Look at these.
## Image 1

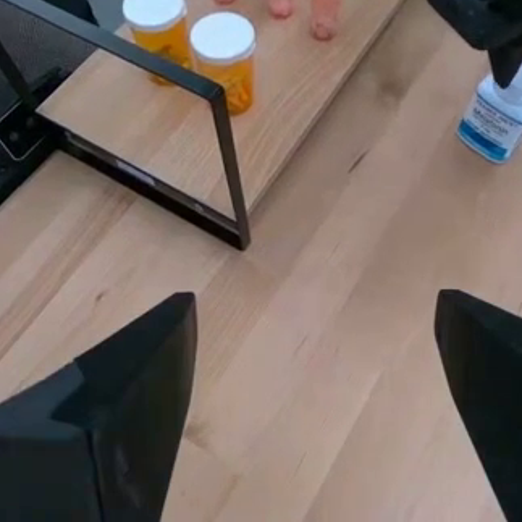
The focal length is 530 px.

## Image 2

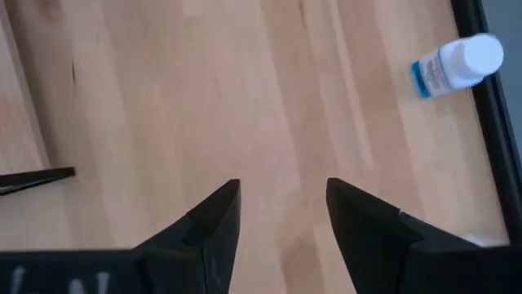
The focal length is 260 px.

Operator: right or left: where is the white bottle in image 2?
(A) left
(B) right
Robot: B
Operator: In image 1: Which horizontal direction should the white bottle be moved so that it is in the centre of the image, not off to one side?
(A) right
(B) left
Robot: B
